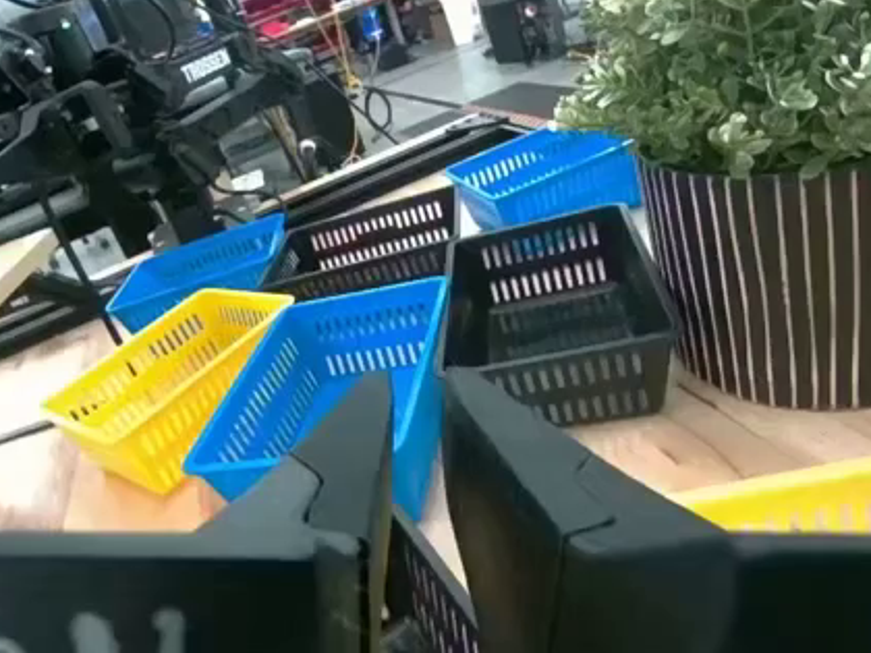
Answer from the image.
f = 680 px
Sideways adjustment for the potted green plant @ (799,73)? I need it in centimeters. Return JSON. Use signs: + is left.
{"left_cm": -14.5}

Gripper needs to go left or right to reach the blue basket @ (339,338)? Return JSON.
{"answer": "left"}

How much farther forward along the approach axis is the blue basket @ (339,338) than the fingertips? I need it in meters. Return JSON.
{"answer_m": 0.320}

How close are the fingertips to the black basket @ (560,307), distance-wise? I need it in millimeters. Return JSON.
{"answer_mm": 345}

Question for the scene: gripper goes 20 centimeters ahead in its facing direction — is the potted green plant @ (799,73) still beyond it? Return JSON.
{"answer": false}

